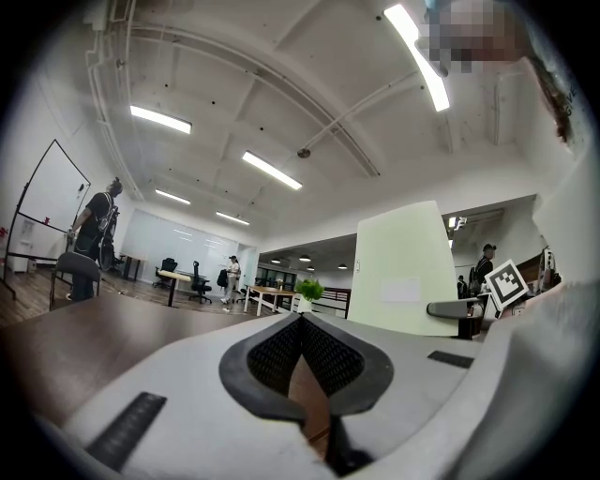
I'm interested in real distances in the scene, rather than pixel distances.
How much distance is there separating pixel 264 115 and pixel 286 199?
2.807m

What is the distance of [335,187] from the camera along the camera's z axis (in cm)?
375.9

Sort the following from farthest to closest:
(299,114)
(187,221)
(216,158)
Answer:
(187,221) > (216,158) > (299,114)

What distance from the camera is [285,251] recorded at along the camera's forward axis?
17.929ft

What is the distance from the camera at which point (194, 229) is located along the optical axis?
4.593m

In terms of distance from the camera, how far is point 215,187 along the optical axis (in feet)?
14.747

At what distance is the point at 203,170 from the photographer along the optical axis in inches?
142.29

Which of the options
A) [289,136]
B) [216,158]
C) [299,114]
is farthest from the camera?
[216,158]

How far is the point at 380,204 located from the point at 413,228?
274.9 centimetres

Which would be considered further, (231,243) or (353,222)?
(231,243)

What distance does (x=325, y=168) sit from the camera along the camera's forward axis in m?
3.195

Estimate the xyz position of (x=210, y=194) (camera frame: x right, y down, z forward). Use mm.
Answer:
(-3251, -1629, 4458)

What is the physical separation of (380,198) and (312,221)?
1.980 metres

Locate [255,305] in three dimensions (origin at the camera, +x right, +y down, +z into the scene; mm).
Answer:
(-1597, 2288, 4577)

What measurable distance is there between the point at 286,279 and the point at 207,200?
4.595 metres

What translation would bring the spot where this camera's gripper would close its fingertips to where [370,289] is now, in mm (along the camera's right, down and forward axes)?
(171, 74, 224)

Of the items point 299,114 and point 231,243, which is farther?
point 231,243

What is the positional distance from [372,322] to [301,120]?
3.014m

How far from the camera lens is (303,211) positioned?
460.2 cm

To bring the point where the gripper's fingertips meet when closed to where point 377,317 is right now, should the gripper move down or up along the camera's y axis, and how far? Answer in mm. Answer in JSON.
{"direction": "down", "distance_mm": 130}

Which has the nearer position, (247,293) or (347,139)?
(347,139)

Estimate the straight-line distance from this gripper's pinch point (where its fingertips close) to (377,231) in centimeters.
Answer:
37.3

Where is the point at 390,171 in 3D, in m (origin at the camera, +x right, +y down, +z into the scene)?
(1.898, -1.467, 2.558)

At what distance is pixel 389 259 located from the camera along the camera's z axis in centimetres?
33.0

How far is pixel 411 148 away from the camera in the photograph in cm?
203.2

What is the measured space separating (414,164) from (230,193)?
18.121ft

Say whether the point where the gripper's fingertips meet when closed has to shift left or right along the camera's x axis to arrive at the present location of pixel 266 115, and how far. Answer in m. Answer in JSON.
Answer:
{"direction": "left", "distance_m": 0.644}
